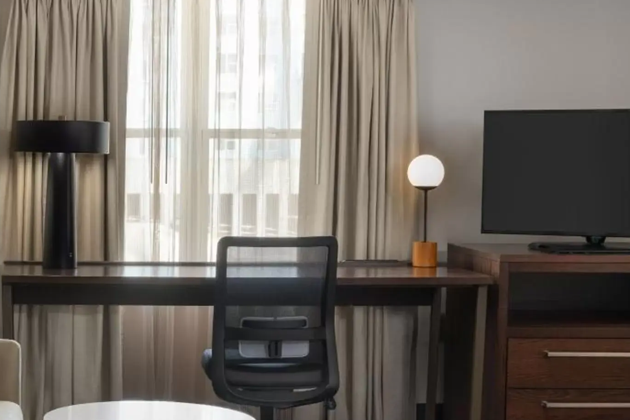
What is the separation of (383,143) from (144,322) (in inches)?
54.0

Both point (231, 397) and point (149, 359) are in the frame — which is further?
point (149, 359)

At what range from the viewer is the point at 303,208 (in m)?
5.55

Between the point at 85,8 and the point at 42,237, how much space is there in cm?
104

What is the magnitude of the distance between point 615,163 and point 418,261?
3.03 ft

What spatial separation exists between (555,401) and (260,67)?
6.48ft

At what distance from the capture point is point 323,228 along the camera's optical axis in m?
5.52

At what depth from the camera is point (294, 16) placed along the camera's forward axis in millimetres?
5587

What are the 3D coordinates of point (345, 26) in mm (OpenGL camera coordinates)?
(133, 825, -5524)

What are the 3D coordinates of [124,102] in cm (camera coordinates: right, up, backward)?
(-86, 49, -539)

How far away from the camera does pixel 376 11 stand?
18.2 feet

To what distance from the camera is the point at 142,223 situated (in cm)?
552

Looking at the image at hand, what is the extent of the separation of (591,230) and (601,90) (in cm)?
89

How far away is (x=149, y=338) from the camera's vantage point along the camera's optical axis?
5.54 m

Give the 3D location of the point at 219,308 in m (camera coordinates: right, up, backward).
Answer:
(-0.36, -0.37, -4.51)

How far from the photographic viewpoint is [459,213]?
5813mm

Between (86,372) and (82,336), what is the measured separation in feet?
0.55

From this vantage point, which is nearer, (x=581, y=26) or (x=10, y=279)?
(x=10, y=279)

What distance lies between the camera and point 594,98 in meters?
5.89

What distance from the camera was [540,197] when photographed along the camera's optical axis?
534 cm
